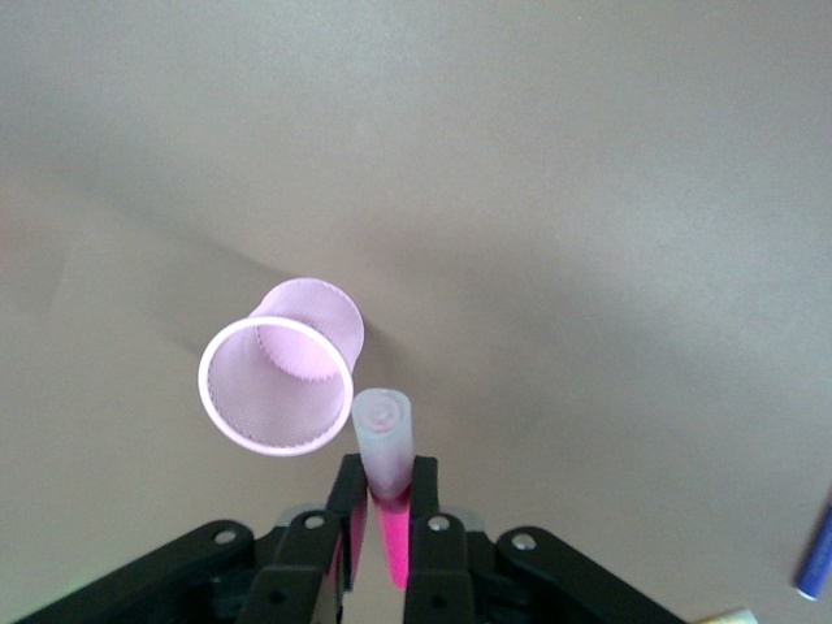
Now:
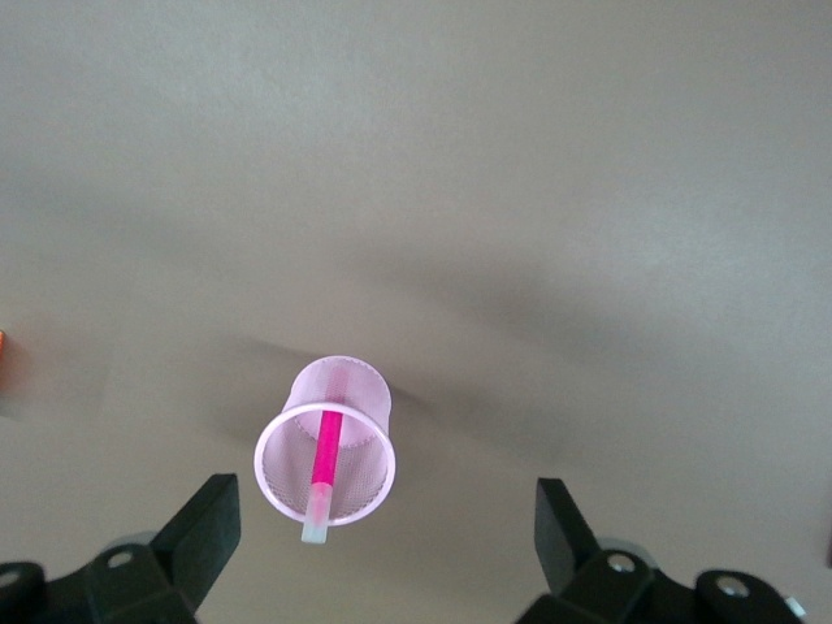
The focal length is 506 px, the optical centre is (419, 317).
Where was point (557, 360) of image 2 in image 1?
[547, 326]
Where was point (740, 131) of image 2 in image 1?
[799, 102]
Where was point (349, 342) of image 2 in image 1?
[327, 267]
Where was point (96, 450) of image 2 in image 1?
[45, 338]
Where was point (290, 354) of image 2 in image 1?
[263, 269]
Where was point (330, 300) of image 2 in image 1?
[314, 218]
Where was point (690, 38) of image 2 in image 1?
out of view
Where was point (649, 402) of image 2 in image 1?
[638, 387]
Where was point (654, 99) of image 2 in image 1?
[710, 48]
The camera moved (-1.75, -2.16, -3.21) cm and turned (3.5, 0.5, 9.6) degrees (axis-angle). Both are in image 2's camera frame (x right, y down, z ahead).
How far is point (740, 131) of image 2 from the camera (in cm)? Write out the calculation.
In image 1: (799, 102)
Lens distortion: small
Corrected for the turn = (799, 102) rotated by (-3.5, -0.5, -9.6) degrees = (745, 81)
Disparity in y = 81 − 131 = -50 px
Pixels from centre = 81 − 317 = -236 px
Depth = (focal length × move down − pixels from centre × move ahead) ÷ disparity = (506 × (-2.16) − (-236) × (-3.21)) ÷ (-50) = (-1092.96 − 757.56) ÷ (-50) = -1850.52 ÷ (-50) = 37.0 cm
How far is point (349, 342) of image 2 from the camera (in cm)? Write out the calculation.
In image 1: (327, 267)
Lens distortion: small
Corrected for the turn = (327, 267) rotated by (-3.5, -0.5, -9.6) degrees = (318, 314)
Disparity in x = 318 − 349 = -31 px
Pixels from centre = 318 − 419 = -101 px
Depth = (focal length × move right − pixels from centre × move ahead) ÷ disparity = (506 × (-1.75) − (-101) × (-3.21)) ÷ (-31) = (-885.5 − 324.21) ÷ (-31) = -1209.71 ÷ (-31) = 39.0 cm
